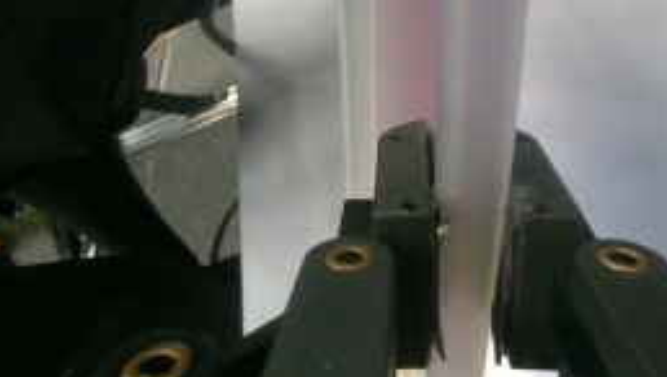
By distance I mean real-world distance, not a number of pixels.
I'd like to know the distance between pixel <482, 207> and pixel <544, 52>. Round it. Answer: 22 cm
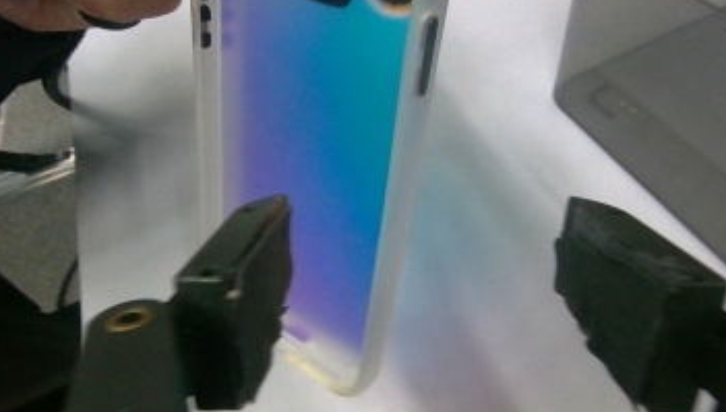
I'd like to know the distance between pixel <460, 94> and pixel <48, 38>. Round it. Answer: 22 cm
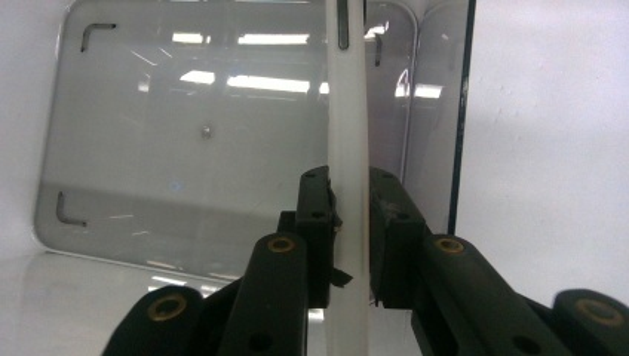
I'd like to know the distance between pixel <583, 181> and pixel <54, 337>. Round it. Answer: 31 cm
